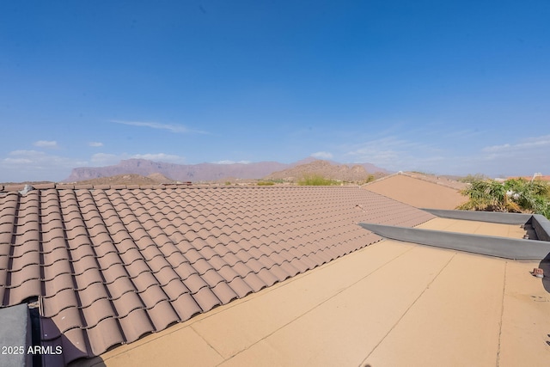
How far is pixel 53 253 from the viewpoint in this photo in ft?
10.3

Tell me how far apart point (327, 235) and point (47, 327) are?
5660 mm

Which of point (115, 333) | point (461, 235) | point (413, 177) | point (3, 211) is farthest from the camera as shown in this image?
point (413, 177)

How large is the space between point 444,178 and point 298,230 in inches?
892

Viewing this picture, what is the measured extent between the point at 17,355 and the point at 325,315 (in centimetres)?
316

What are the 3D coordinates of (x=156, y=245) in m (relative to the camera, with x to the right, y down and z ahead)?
(-2.10, 1.10, 4.02)

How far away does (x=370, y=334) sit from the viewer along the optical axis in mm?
2977

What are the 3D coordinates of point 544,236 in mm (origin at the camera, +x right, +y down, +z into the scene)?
(7814, 1545, 6547)

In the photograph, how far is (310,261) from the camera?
496 cm

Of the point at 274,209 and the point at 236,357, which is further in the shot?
the point at 274,209

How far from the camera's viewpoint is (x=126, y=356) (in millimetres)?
2316

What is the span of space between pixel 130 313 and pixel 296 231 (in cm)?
421

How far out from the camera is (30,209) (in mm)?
3980

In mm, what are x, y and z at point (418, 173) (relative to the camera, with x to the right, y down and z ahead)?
(13857, -999, 21859)

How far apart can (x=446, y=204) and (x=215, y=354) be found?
18.2 meters

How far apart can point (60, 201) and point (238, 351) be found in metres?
4.64

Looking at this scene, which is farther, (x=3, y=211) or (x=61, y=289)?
(x=3, y=211)

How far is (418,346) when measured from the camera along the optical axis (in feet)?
9.21

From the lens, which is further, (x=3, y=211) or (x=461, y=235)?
(x=461, y=235)

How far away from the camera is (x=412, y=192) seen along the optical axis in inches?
682

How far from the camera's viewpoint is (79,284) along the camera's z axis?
2.81m

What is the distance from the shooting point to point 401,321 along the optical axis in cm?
328

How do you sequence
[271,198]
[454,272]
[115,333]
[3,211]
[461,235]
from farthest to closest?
[271,198] > [461,235] > [454,272] > [3,211] > [115,333]
